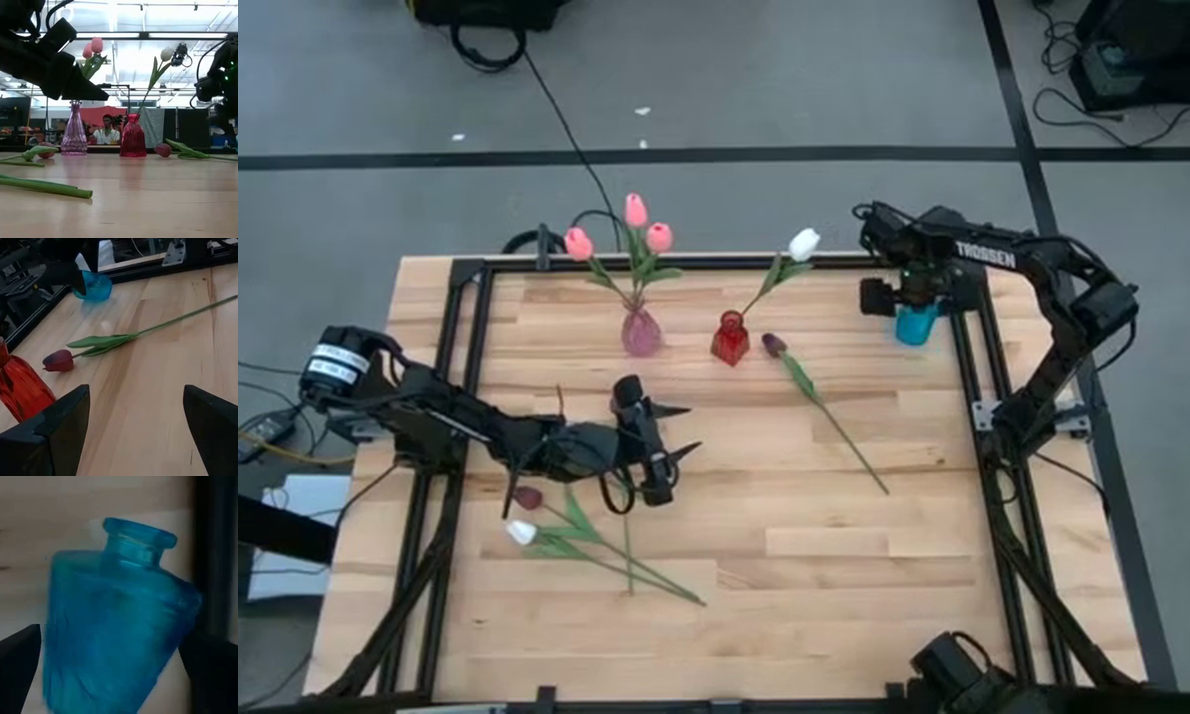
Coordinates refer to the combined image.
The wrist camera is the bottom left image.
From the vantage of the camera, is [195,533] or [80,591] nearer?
[80,591]

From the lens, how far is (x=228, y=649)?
81 mm

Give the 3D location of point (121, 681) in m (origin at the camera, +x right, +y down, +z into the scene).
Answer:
(0.001, 0.042, 0.105)

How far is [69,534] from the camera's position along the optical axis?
12.7 centimetres

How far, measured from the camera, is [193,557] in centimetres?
15.9

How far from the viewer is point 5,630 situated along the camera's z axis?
5.00 inches

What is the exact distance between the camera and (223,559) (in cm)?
15.3

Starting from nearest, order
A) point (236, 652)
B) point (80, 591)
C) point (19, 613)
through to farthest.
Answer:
point (236, 652) < point (80, 591) < point (19, 613)

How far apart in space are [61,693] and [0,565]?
0.260 feet

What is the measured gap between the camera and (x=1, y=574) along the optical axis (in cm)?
11.8

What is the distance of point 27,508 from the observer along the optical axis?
0.378 feet

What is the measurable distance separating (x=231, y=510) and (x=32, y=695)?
182mm

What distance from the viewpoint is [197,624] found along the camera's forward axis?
0.163m

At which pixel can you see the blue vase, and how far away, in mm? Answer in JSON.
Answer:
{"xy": [116, 618], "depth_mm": 100}

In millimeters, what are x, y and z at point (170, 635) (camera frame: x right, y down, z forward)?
(24, 19, 104)

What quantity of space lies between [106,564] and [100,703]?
2.74 inches

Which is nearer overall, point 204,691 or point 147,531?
point 204,691

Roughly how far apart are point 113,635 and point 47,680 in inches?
1.84
